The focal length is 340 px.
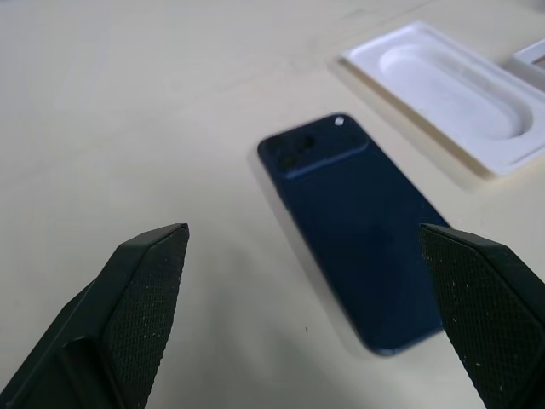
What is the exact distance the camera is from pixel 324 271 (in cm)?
18.1

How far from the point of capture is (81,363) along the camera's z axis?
2.22 inches

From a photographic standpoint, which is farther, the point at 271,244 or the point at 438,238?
the point at 271,244

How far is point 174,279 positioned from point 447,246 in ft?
0.239

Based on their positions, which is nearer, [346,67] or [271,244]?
[271,244]

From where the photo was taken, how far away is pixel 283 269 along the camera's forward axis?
191 millimetres

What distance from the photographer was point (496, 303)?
0.221ft

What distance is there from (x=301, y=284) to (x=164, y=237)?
0.114 meters

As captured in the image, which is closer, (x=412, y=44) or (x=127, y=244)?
(x=127, y=244)

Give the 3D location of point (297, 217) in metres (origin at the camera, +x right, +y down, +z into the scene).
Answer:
(0.015, 0.007, 0.201)

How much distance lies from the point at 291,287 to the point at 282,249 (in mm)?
26

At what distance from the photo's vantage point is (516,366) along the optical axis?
0.062 meters

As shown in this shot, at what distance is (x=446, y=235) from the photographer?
0.088 metres

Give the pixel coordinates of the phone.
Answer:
(353, 247)

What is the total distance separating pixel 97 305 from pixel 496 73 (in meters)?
0.320

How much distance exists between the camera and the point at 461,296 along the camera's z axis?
7.9 cm

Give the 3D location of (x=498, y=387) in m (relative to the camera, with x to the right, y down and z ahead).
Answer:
(0.045, 0.037, 0.067)

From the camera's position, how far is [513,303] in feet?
0.206
